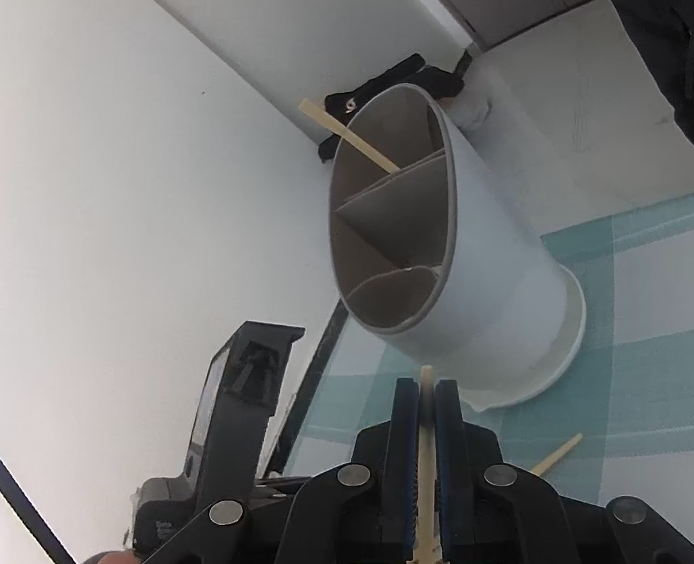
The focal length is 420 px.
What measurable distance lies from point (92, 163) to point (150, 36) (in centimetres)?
47.1

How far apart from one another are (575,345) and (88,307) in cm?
104.7

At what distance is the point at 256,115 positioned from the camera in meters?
1.262

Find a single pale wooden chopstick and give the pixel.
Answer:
[428, 463]

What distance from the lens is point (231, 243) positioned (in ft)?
3.824

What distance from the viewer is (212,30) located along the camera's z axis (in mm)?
1216

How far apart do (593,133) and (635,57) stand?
1.416 feet

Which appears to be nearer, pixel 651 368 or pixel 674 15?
pixel 651 368

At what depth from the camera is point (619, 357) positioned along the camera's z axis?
0.641ft

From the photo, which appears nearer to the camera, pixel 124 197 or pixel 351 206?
pixel 351 206

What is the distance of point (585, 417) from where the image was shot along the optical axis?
19.2cm

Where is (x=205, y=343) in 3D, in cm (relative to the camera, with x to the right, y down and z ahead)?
(-38.8, 16.1, 107.4)

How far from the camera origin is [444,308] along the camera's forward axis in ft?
0.603

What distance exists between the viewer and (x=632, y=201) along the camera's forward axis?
2.387ft

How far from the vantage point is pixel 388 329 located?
0.680 feet

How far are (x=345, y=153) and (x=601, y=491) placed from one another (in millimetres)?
244

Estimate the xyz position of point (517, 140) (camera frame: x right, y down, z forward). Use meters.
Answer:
(0.551, -0.476, 1.241)

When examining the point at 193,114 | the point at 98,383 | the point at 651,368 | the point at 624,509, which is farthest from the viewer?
the point at 193,114
